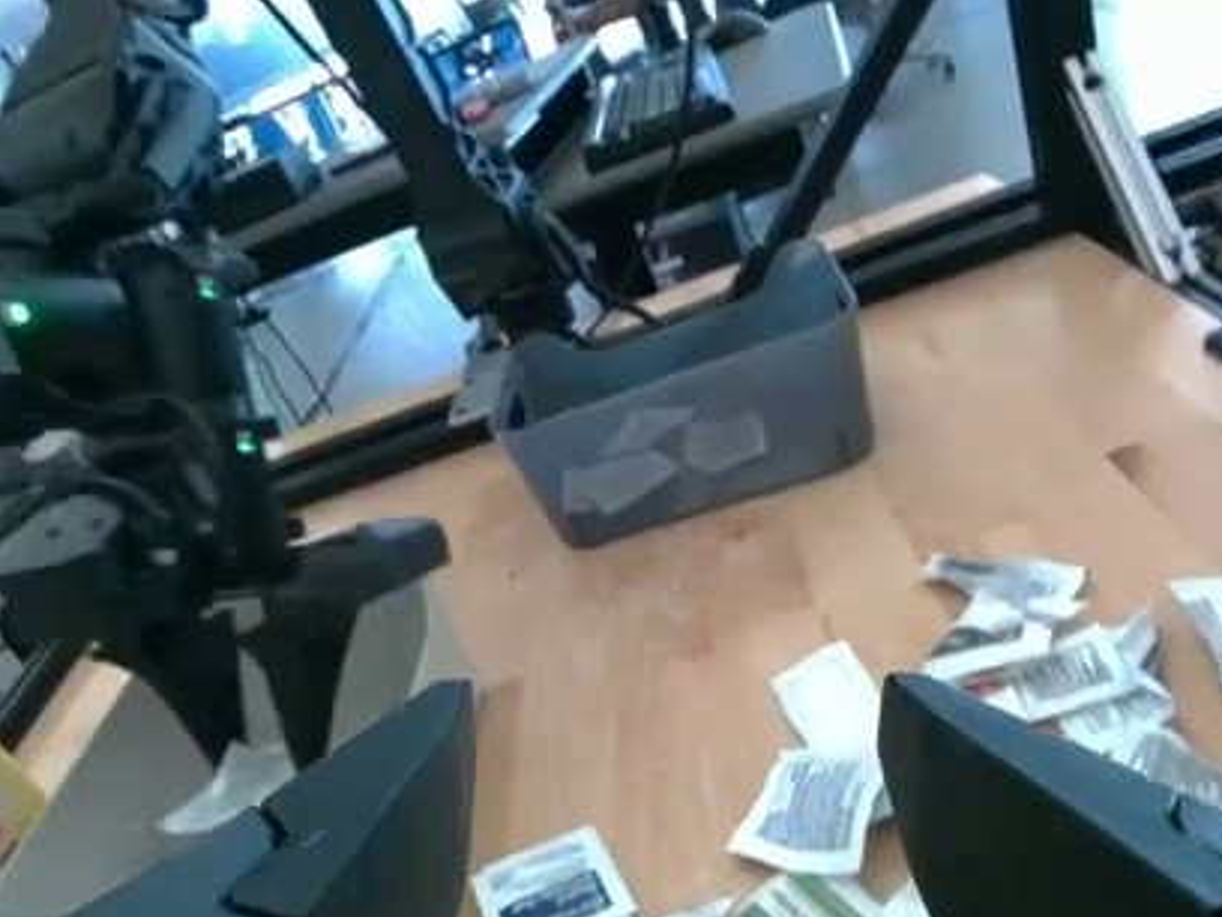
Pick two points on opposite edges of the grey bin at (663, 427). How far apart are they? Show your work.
Real size ≈ 17.9 cm
Opposite edges: (515, 464), (856, 342)
Size in the image = √((856 − 515)² + (464 − 342)²) = 362 px
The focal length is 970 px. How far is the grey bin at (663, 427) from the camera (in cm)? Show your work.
Distance = focal length × real size / size in the image = 970 × 17.9 / 362 = 48.0 cm
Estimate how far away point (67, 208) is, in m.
0.32
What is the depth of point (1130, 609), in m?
0.34
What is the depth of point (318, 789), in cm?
7.8
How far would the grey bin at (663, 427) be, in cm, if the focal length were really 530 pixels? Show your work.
Distance = focal length × real size / size in the image = 530 × 17.9 / 362 = 26.2 cm
